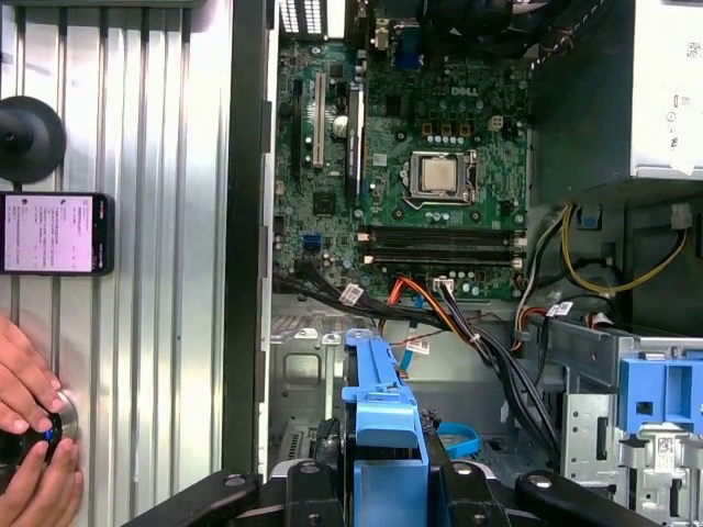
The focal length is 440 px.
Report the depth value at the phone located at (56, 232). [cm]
41.1 cm
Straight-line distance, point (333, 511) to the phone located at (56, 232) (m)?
0.432 m
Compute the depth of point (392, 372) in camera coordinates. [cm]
16.8 cm
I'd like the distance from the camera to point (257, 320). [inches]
10.2 in
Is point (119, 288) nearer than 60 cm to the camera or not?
yes
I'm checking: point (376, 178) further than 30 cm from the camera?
yes
